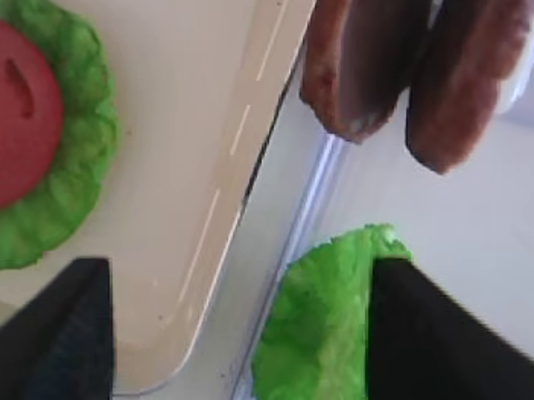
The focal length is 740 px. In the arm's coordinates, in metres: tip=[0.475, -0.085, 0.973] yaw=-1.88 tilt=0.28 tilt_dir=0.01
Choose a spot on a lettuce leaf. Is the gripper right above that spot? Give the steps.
Lettuce leaf: at (321, 391)
Where the gripper would land: (277, 164)
Gap right in the image ≈ 0.020 m
Gap up in the image ≈ -0.081 m
Image right, in the arm's axes = (cos(yaw), sin(yaw)) = (cos(-1.88), sin(-1.88)) = (-0.304, -0.953)
Image up, in the arm's axes = (-sin(yaw), cos(yaw)) = (0.953, -0.304)
Move = gap right · image right + gap up · image up = 0.020 · (-0.304, -0.953) + (-0.081) · (0.953, -0.304) = (-0.083, 0.006) m
Goal = tip + move = (0.475, -0.085) + (-0.083, 0.006) = (0.392, -0.079) m
Length of the move = √((-0.083)² + 0.006²) = 0.083 m
Lined up (within 0.02 m)? 0.083 ≥ 0.02, so no
